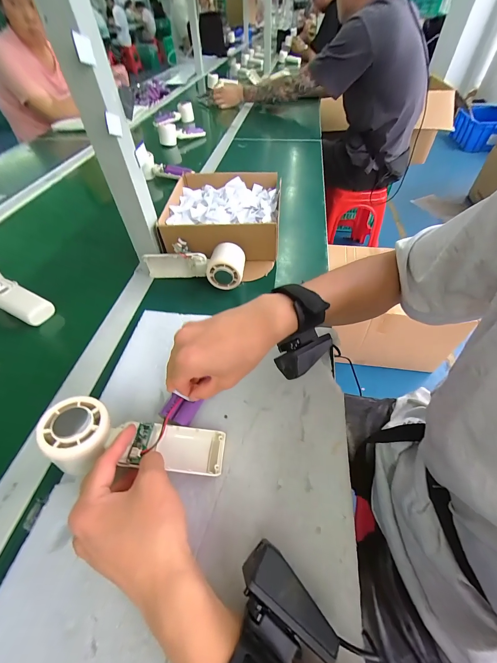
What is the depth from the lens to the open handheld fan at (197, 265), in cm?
44.9
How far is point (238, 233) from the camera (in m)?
0.480
